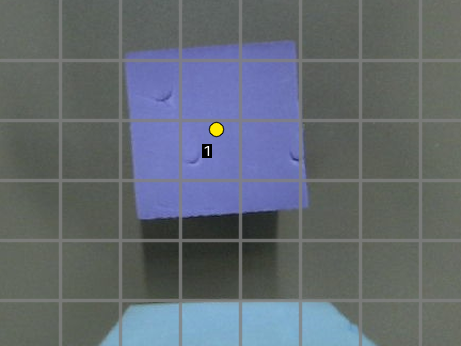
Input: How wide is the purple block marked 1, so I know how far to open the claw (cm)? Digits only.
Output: 6.1
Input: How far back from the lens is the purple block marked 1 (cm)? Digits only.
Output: 17.4
